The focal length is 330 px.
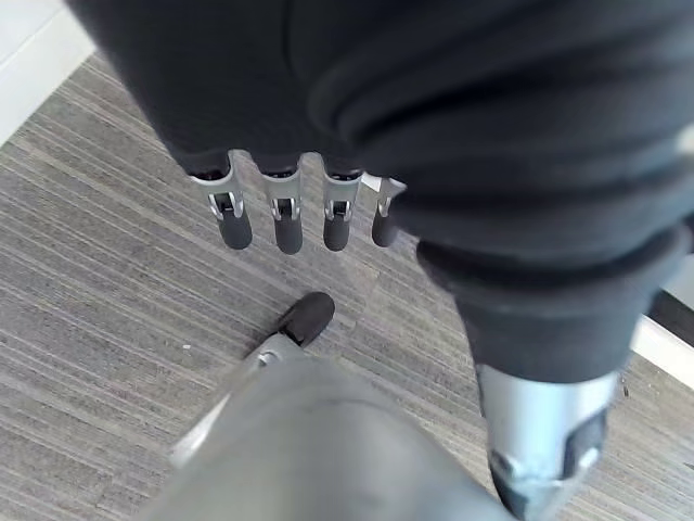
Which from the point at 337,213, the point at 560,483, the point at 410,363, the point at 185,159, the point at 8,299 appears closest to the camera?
the point at 560,483

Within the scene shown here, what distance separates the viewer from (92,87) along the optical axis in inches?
20.13

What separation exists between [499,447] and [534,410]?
20mm

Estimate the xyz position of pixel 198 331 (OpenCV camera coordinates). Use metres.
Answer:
(-0.233, 0.091, 0.487)

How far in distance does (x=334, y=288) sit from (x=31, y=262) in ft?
1.404

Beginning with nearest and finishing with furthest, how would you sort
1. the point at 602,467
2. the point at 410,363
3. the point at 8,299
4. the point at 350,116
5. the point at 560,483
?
the point at 350,116, the point at 560,483, the point at 8,299, the point at 410,363, the point at 602,467

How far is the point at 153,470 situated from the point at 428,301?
52.2cm

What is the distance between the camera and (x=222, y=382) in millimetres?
485

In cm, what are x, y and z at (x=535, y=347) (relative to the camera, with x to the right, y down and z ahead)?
(3.7, 1.6, 6.7)

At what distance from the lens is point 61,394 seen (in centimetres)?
41.9

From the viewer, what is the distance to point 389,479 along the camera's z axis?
0.117 metres

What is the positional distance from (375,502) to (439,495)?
2.2 cm

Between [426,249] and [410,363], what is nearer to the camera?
[426,249]

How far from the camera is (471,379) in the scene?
0.672m

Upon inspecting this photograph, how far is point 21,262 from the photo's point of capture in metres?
0.430

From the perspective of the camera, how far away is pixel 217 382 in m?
0.482

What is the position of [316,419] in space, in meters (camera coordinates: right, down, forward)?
(-0.019, 0.071, 0.156)

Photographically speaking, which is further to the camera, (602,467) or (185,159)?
(602,467)

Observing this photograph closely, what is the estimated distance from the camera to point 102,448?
423 millimetres

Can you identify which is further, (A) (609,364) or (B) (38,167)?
(B) (38,167)

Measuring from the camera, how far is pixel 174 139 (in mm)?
87

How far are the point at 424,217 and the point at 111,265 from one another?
537 mm

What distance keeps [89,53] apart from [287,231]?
2.179 ft
